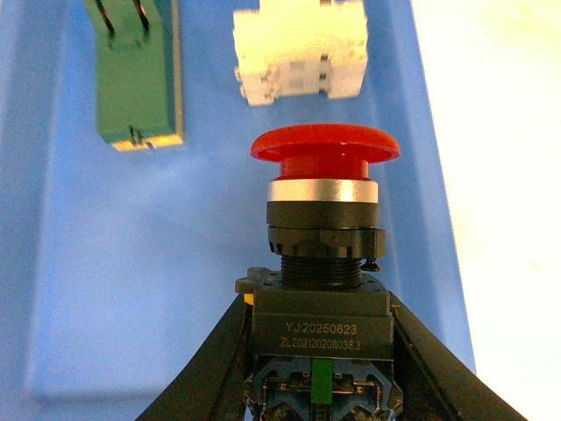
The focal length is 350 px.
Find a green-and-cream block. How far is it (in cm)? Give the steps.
Pixel: (136, 79)
Opposite edges: (95, 76), (180, 72)
Span in pixels = sqrt((180 - 95)^2 + (76 - 72)^2) = 85 px
Physical span ≈ 5.0 cm
Distance = focal length * physical span / span in pixels = 350 * 5.0 / 85 = 20.6 cm
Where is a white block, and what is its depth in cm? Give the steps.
Pixel: (299, 53)
Opposite edges: (236, 53), (366, 53)
Span in pixels = 366 - 236 = 130 px
Physical span ≈ 7.4 cm
Distance = focal length * physical span / span in pixels = 350 * 7.4 / 130 = 19.9 cm
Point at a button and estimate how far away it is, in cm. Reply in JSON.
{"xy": [323, 230], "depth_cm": 7.8}
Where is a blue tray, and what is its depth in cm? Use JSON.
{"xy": [87, 263], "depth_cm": 21.1}
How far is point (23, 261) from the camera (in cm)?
20.8
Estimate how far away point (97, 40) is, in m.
0.210
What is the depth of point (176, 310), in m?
0.202
